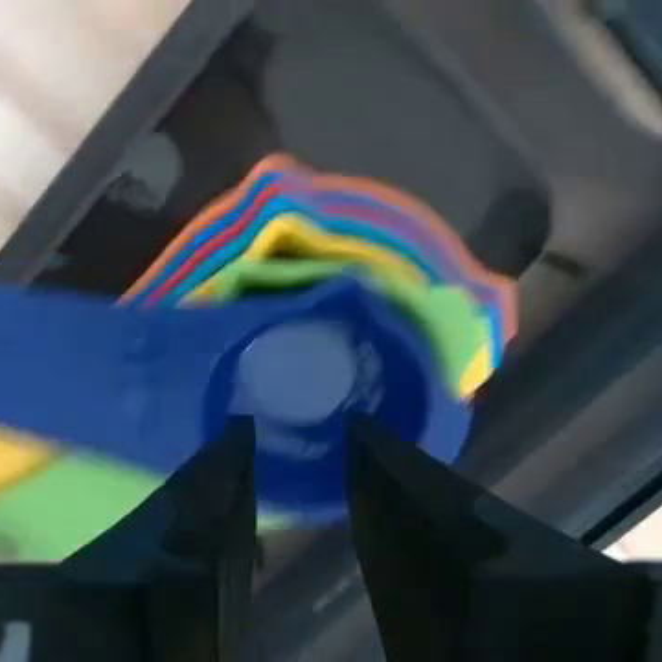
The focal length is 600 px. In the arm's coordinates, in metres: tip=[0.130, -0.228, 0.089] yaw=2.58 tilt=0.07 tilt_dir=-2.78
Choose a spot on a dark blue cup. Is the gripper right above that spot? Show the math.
Dark blue cup: pixel (219, 376)
Going straight down, the gripper lands at: (292, 387)
Gap right in the image ≈ -0.015 m
Gap up in the image ≈ 0.003 m
Image right, in the arm's axes = (cos(yaw), sin(yaw)) = (cos(2.58), sin(2.58)) = (-0.846, 0.533)
Image up, in the arm's axes = (-sin(yaw), cos(yaw)) = (-0.533, -0.846)
Move = gap right × image right + gap up × image up = -0.015 × (-0.846, 0.533) + 0.003 × (-0.533, -0.846) = (0.011, -0.011) m
Target = tip + move = (0.130, -0.228) + (0.011, -0.011) = (0.141, -0.239) m
Length of the move = √(0.011² + (-0.011)²) = 0.016 m
Lined up (within 0.02 m)? 0.016 < 0.02, so yes
